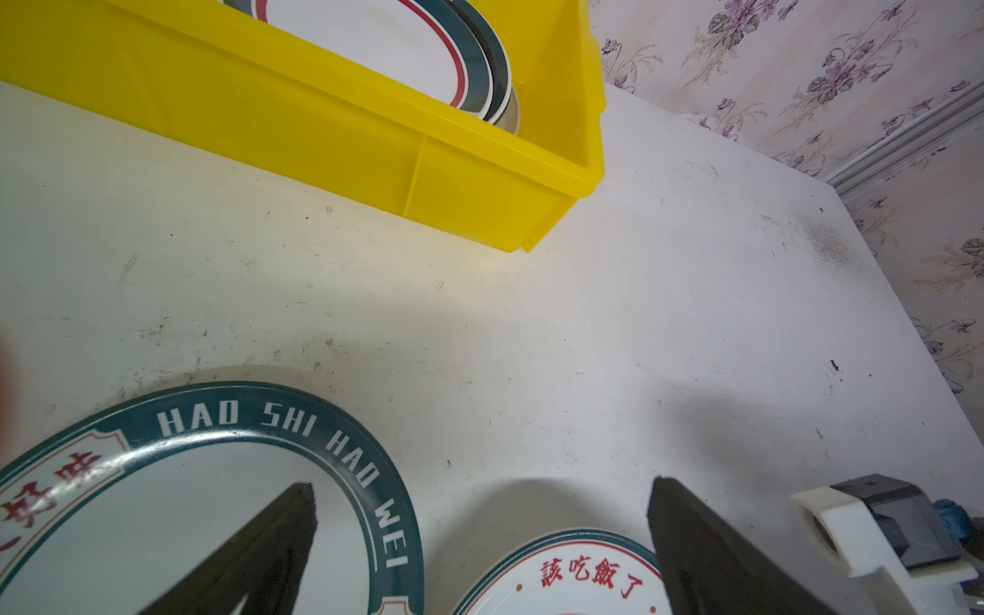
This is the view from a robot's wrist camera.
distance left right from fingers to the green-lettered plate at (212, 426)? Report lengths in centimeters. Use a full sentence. The left/right gap between the gripper fingers and the green-lettered plate at (212, 426) measures 12.6 centimeters left.
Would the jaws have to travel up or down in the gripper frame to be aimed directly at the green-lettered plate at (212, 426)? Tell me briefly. You'd move down.
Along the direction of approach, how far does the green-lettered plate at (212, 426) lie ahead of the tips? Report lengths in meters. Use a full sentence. The fingertips would come level with the green-lettered plate at (212, 426) after a forward move of 0.060 meters.
